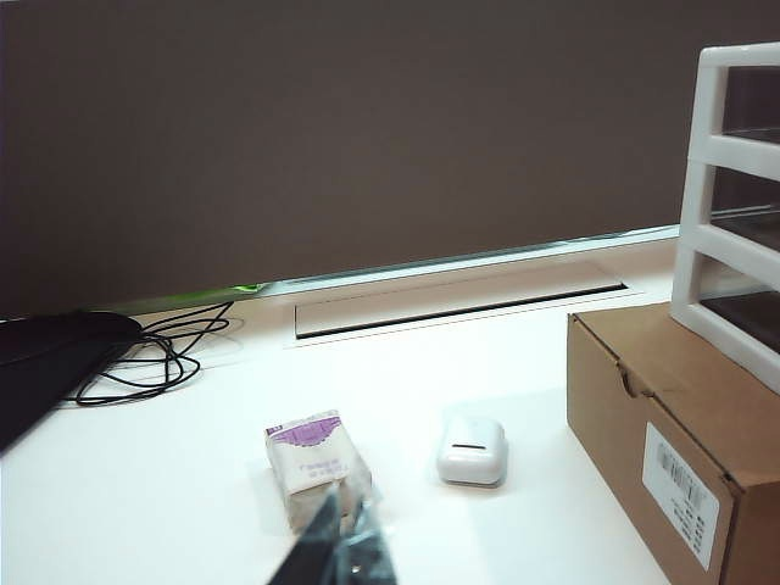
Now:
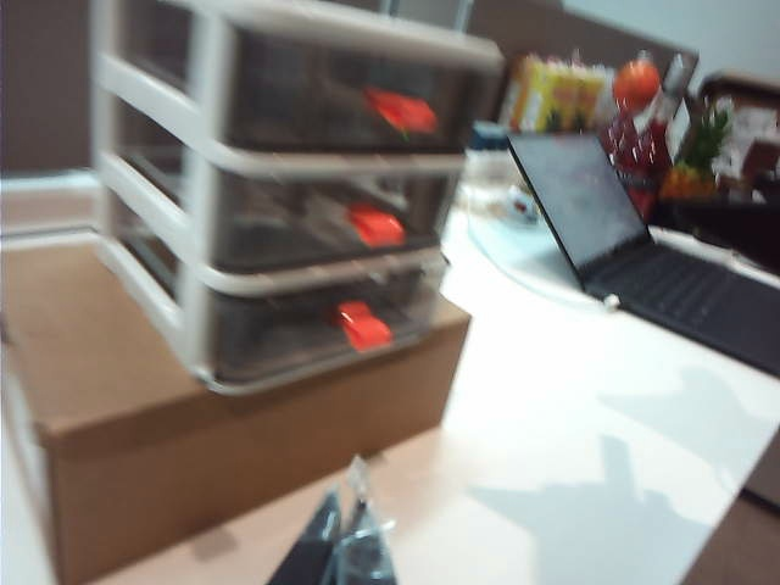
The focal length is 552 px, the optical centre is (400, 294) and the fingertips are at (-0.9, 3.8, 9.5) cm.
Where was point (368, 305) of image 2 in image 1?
out of view
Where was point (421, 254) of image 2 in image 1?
out of view
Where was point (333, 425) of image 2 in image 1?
out of view
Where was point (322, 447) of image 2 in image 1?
out of view
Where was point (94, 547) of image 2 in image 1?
out of view
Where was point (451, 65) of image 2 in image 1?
out of view
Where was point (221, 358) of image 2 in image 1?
out of view
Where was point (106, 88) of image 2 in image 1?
[705, 162]
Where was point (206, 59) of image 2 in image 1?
out of view
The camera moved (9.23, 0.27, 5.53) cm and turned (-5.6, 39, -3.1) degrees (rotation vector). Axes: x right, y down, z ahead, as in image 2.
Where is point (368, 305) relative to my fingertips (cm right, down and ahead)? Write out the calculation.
Match in image 1: out of view, so can't triangulate
Depth ≈ 27.6 cm
Right of the camera = (x − centre x) × depth ÷ focal length = (368 − 400) × 27.6 ÷ 552 = -1.6 cm
Down from the camera = (y − centre y) × depth ÷ focal length = (305 − 294) × 27.6 ÷ 552 = 0.6 cm
From the fingertips = (right, down, depth) − fingertips = (-1.6, 0.6, 27.6) − (-0.9, 3.8, 9.5) = (-0.7, -3.2, 18.1) cm
Would closing now pinch that exact spot? no
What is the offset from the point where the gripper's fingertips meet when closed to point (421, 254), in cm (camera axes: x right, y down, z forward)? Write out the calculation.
Match in image 1: out of view, so can't triangulate
Depth ≈ 28.1 cm
Right of the camera = (x − centre x) × depth ÷ focal length = (421 − 400) × 28.1 ÷ 552 = 1.1 cm
Down from the camera = (y − centre y) × depth ÷ focal length = (254 − 294) × 28.1 ÷ 552 = -2.0 cm
From the fingertips = (right, down, depth) − fingertips = (1.1, -2.0, 28.1) − (-0.9, 3.8, 9.5) = (2.0, -5.8, 18.6) cm
Would closing now pinch that exact spot? no
